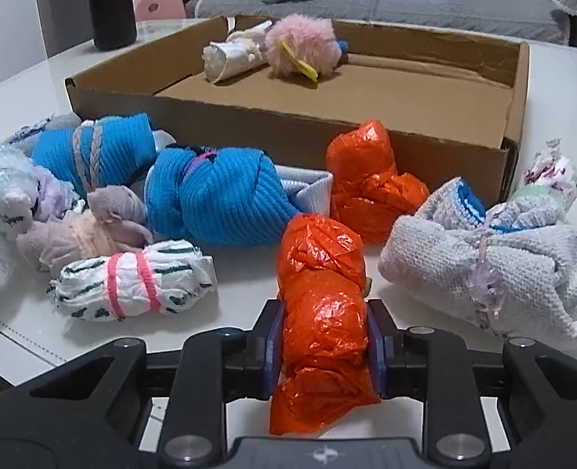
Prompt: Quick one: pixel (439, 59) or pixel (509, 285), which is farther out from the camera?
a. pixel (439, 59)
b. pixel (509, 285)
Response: a

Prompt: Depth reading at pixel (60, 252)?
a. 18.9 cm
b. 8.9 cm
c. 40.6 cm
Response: a

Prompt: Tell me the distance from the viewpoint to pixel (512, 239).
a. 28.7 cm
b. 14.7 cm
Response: b

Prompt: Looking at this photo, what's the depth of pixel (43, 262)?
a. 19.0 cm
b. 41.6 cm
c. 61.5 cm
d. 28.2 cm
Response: a

